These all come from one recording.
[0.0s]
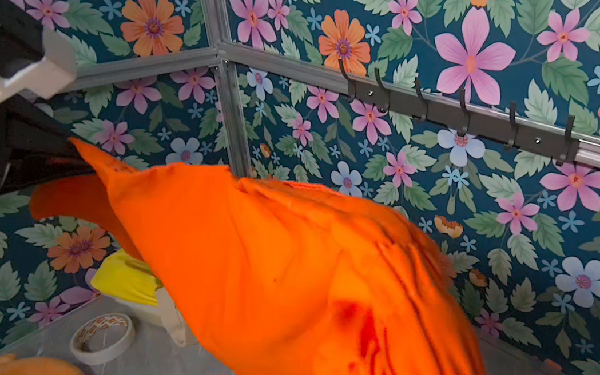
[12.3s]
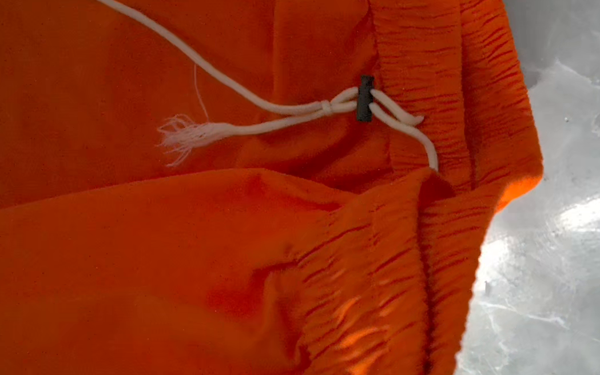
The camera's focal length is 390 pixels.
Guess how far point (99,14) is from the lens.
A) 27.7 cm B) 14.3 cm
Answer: A)
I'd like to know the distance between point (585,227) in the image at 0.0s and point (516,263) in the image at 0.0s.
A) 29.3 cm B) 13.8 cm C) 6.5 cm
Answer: B)
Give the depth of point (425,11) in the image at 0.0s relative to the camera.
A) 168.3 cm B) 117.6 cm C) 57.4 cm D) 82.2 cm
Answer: C)
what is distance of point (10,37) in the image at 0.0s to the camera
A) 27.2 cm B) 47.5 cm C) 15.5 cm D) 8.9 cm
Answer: A)
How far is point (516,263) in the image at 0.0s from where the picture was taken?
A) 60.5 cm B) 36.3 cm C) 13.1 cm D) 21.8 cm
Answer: A)
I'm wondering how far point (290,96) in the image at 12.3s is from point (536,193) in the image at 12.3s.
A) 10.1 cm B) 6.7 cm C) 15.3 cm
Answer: C)
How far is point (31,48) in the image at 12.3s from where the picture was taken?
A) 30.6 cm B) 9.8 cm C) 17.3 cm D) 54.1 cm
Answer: A)
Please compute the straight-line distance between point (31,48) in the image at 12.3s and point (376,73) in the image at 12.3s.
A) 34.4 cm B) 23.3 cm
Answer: B)
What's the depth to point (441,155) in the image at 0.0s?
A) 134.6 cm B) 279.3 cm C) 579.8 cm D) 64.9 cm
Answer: D)
